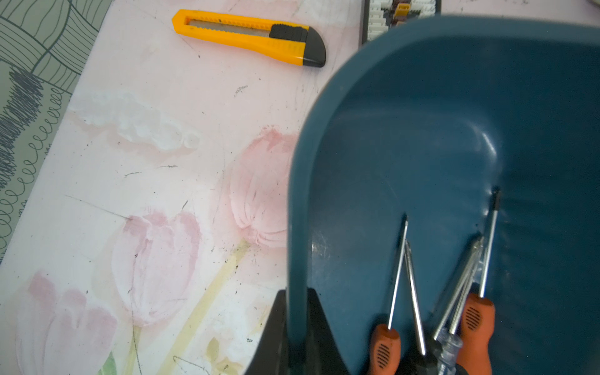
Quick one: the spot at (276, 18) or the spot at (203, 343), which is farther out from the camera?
the spot at (276, 18)

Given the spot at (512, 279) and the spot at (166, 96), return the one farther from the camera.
the spot at (166, 96)

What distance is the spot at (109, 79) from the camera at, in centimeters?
22.6 cm

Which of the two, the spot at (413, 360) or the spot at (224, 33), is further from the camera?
the spot at (224, 33)

